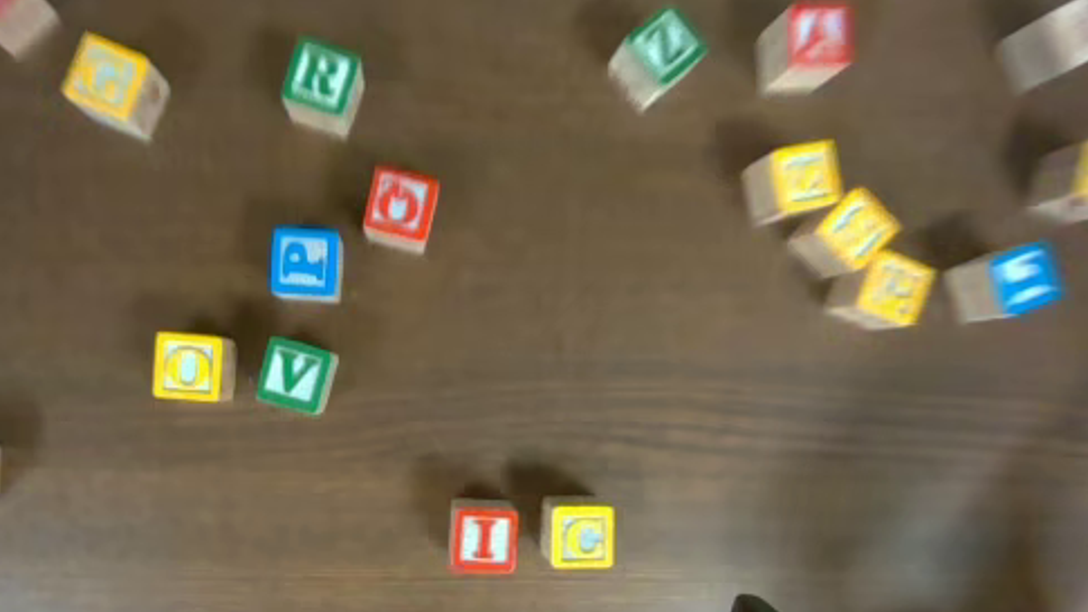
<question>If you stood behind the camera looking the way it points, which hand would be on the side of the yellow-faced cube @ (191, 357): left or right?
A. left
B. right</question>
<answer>A</answer>
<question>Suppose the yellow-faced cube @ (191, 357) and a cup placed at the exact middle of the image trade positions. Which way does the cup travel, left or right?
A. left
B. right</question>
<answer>A</answer>
